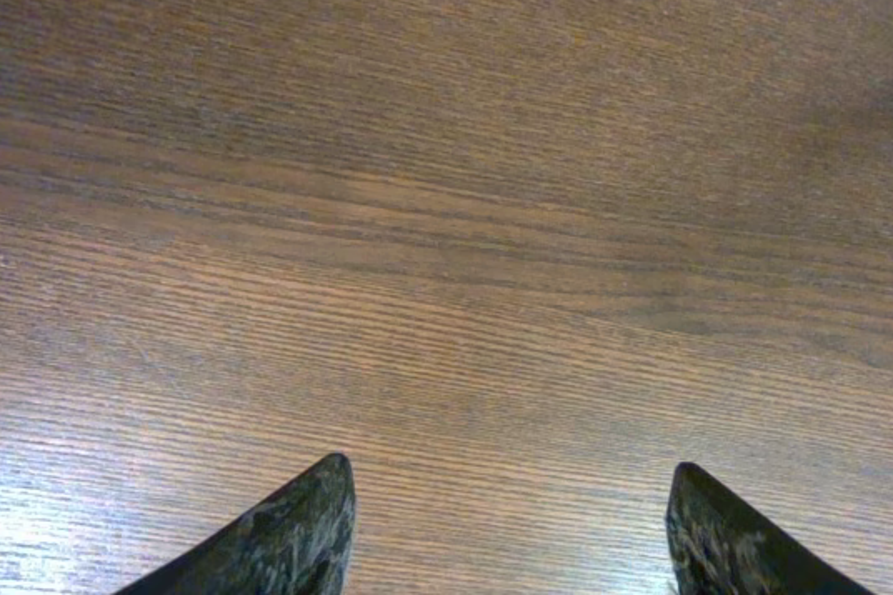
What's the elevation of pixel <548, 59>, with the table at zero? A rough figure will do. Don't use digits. zero centimetres
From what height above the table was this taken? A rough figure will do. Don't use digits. eighteen centimetres
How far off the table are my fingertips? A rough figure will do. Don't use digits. nine centimetres
